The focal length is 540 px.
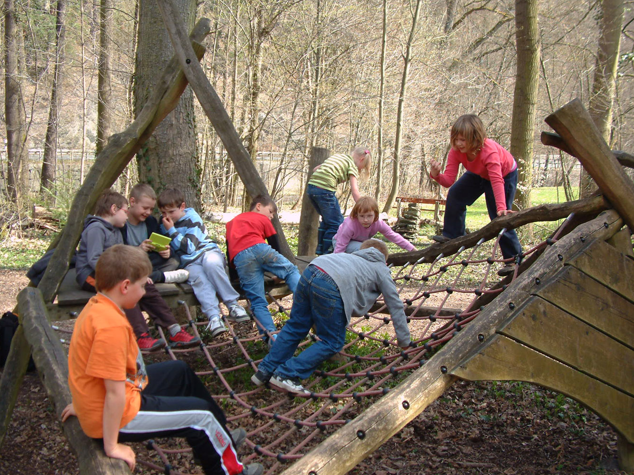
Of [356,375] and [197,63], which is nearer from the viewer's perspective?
[356,375]

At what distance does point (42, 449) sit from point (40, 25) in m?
14.1

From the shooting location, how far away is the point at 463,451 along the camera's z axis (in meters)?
3.46

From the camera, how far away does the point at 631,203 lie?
9.56 ft

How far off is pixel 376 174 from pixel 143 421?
547 inches

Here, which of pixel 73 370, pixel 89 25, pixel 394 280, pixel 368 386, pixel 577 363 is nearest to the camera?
pixel 73 370

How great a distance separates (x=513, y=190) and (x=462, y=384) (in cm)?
166

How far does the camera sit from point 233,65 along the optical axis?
1180 cm

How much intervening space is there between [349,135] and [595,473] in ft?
40.9

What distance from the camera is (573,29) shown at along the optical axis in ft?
35.2

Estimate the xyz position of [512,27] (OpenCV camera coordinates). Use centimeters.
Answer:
(495, -533, 1388)

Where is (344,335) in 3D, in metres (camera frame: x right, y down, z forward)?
(0.15, 0.55, 3.05)

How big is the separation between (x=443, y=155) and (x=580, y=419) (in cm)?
1503

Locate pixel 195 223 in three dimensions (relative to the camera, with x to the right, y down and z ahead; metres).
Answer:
(-0.96, -0.11, 4.26)

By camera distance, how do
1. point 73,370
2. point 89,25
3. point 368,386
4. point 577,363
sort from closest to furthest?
point 73,370, point 577,363, point 368,386, point 89,25

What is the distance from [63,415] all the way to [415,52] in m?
13.5

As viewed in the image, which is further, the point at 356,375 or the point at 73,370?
the point at 356,375

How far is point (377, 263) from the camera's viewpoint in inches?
125

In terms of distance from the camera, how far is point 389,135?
15614mm

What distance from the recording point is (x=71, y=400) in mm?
2226

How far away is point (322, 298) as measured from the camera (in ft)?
9.87

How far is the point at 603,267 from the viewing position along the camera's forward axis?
2.76 m
